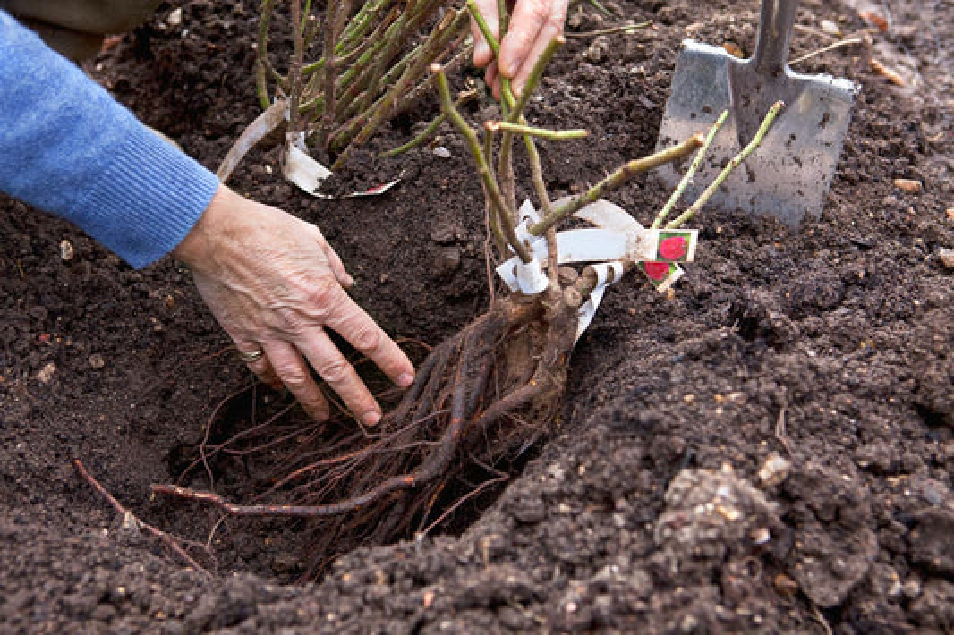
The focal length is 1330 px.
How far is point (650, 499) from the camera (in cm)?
80.6
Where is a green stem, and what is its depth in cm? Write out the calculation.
Pixel: (482, 167)
Opposite edges: (434, 65), (527, 262)
Size in pixels = sqrt((527 - 434)**2 + (262 - 65)**2) = 218 px
Physical size ~ 14.1 cm
Depth = focal length * physical size / size in pixels = 1330 * 14.1 / 218 = 86.0 cm
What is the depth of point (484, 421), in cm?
95.3
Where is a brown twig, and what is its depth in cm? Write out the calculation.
Pixel: (136, 519)
Opposite edges: (74, 467), (210, 575)
Size in pixels = sqrt((210 - 74)**2 + (575 - 467)**2) = 174 px
Physical size ~ 11.7 cm
Depth = focal length * physical size / size in pixels = 1330 * 11.7 / 174 = 89.4 cm
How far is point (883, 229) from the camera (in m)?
1.060
